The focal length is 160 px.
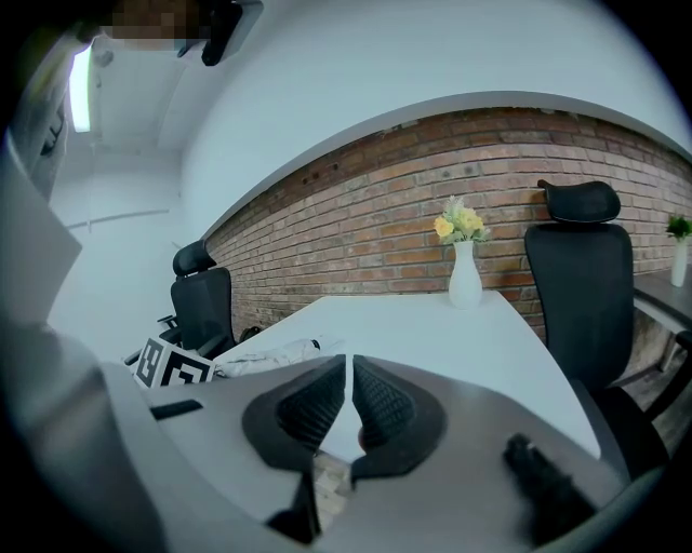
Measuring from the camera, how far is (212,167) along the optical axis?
103.4 cm

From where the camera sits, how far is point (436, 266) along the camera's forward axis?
599 mm

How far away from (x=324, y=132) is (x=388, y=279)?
67.6cm

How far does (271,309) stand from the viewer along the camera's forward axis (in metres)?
1.216

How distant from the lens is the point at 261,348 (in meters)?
0.442

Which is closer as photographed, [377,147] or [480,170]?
[480,170]

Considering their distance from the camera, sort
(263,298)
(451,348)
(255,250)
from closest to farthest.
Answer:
(451,348), (255,250), (263,298)

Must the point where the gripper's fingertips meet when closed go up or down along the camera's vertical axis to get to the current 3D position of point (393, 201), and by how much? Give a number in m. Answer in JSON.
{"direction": "up", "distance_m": 0.358}

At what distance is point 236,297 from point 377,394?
6.222ft

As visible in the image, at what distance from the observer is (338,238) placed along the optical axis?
2.552 feet

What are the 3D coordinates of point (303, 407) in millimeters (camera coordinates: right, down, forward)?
(-22, 64, 65)

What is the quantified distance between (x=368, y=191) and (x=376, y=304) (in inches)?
18.79

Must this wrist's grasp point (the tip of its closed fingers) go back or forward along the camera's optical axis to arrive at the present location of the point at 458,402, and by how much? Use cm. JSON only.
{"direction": "back", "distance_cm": 5.6}

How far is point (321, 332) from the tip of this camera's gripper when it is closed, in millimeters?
418

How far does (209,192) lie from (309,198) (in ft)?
3.839

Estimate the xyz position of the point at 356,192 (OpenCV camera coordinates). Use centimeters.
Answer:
(3.4, -37.3, 68.1)

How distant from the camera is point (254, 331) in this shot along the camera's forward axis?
1.360m

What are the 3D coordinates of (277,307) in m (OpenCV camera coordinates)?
(-0.540, 0.235, 1.171)

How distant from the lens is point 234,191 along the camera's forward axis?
90.9 cm

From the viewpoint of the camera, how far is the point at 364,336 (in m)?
0.433

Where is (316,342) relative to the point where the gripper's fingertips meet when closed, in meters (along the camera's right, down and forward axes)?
(-0.067, 0.099, 0.248)

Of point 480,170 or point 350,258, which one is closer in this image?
point 480,170

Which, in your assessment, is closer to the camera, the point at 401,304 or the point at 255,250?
the point at 401,304

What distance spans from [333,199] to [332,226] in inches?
5.15

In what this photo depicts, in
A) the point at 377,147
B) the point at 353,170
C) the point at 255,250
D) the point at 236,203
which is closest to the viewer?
the point at 377,147

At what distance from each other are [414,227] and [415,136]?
1.225ft

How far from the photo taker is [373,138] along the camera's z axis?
0.577 m
